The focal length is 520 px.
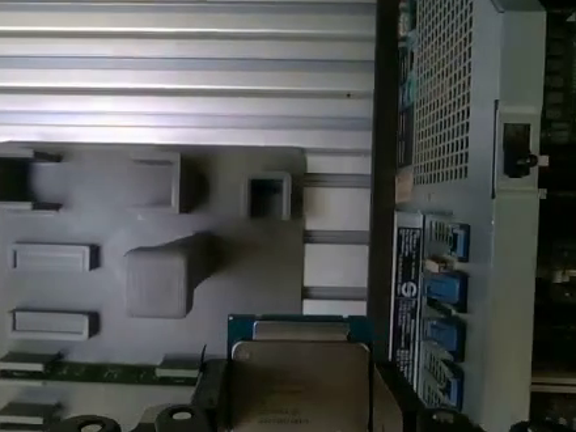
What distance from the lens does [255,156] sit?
358 mm

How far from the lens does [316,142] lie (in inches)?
14.30

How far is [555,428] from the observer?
11.0cm

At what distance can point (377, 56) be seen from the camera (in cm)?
34.7

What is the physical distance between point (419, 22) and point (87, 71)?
0.740 feet

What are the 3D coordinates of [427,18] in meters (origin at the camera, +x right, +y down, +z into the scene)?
(0.076, -0.108, 0.287)

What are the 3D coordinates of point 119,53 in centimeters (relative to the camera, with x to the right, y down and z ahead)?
(-11.9, -11.5, 36.0)

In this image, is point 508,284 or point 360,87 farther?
point 360,87

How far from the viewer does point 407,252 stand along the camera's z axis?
34.5cm

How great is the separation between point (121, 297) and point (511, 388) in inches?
10.13

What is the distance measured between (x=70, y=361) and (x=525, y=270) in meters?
0.30

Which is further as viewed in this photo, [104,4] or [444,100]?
[104,4]

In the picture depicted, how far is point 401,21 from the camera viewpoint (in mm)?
331

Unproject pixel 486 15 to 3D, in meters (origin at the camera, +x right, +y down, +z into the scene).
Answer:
(0.076, -0.078, 0.203)

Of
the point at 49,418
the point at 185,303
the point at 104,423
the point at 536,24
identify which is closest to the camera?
the point at 104,423

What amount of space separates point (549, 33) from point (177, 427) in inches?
13.47

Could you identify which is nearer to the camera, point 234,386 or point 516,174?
point 234,386

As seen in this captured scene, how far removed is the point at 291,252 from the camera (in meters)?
0.36

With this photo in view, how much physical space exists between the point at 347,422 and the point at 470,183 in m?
0.11

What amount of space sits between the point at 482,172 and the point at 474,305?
0.05m

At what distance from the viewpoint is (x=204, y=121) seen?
361 millimetres

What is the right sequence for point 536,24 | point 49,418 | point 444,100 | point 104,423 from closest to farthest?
point 104,423, point 536,24, point 444,100, point 49,418

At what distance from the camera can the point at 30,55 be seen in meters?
0.36
